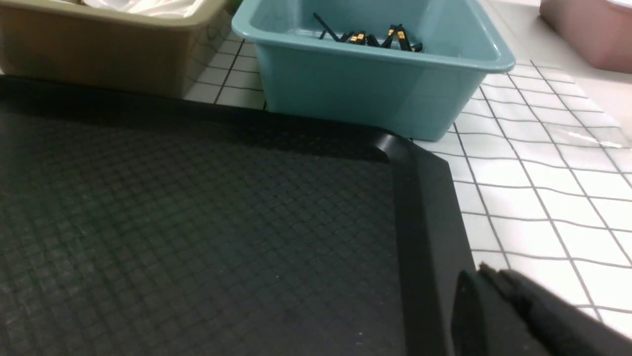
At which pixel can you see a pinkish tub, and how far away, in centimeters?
(587,29), 63.0 centimeters

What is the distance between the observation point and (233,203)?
0.328 m

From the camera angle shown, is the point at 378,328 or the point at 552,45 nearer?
the point at 378,328

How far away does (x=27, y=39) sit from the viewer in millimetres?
371

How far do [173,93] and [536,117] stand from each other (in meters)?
0.379

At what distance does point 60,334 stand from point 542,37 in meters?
0.735

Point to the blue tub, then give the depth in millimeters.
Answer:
(370, 84), 381 millimeters

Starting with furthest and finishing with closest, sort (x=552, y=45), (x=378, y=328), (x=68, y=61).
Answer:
(x=552, y=45)
(x=68, y=61)
(x=378, y=328)

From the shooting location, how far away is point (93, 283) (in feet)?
0.858

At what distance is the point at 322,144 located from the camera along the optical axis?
1.313ft

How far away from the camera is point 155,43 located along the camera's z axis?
367mm

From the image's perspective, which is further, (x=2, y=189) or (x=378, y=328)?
(x=2, y=189)

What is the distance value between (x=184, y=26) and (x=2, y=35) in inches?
6.19

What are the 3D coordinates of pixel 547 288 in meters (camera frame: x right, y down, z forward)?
(0.148, 0.068, 0.300)

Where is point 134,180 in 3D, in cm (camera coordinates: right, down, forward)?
(-14.3, -0.4, 33.7)

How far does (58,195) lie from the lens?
316 millimetres

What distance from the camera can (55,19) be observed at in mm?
352

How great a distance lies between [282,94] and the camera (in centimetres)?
40.6

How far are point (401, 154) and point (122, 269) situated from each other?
0.772 ft
